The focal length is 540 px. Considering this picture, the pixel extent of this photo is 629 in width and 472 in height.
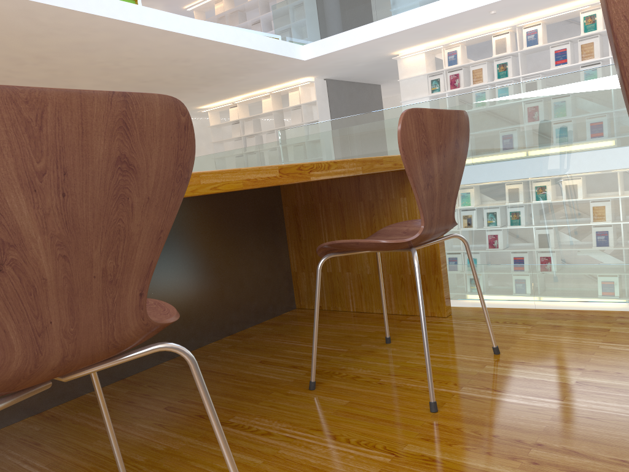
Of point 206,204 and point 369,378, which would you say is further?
point 206,204

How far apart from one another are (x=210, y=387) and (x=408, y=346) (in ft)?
2.06

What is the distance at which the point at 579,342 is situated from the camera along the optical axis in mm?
1574

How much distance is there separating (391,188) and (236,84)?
777 centimetres

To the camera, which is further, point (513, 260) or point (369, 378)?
point (513, 260)

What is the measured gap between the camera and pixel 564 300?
1888mm

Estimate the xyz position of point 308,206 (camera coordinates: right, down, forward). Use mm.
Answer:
(-25, -127, 2314)

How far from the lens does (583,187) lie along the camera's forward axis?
5.92 feet

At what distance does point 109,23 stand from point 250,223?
4877 mm

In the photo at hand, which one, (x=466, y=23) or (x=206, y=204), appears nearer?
(x=206, y=204)

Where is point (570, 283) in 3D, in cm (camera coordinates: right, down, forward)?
(88, 16, 187)

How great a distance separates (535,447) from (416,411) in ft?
0.95

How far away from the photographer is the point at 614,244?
1.78 metres

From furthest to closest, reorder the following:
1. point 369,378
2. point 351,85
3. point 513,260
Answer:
point 351,85 > point 513,260 > point 369,378

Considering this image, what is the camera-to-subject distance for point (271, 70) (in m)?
8.54

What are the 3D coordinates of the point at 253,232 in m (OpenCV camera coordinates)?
(-0.25, -0.02, 2.26)

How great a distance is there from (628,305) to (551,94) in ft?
17.1

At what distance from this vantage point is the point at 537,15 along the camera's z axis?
7191 mm

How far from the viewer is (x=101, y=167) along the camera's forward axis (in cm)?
63

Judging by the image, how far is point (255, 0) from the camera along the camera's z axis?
1004 centimetres

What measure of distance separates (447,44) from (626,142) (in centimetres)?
668

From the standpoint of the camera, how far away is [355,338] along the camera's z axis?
1.88 m

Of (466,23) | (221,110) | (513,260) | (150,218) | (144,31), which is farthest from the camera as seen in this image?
(221,110)
